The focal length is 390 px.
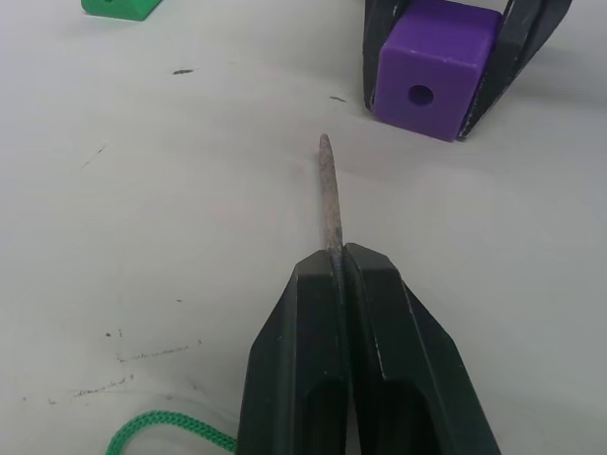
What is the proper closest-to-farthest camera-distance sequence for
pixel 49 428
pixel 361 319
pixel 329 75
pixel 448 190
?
pixel 361 319 < pixel 49 428 < pixel 448 190 < pixel 329 75

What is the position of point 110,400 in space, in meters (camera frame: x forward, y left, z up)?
(0.093, 0.047, -0.042)

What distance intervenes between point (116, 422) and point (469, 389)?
0.078m

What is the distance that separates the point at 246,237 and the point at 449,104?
0.075 metres

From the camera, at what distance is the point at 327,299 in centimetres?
7.1

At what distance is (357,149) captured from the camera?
13.0 cm

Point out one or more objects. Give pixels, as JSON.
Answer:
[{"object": "lace", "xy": [167, 417]}]

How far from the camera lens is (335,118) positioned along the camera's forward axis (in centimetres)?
13.8

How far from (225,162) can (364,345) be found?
0.084 meters

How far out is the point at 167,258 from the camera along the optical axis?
0.111 m

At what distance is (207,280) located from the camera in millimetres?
107

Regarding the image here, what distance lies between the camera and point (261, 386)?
0.061 m

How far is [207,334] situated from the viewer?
3.89 inches

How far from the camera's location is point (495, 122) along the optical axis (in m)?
0.135

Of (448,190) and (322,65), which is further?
(322,65)

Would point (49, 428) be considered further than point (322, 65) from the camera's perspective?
No

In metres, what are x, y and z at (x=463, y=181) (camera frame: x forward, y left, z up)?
(0.122, -0.051, 0.015)

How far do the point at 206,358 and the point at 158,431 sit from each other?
1.9 cm
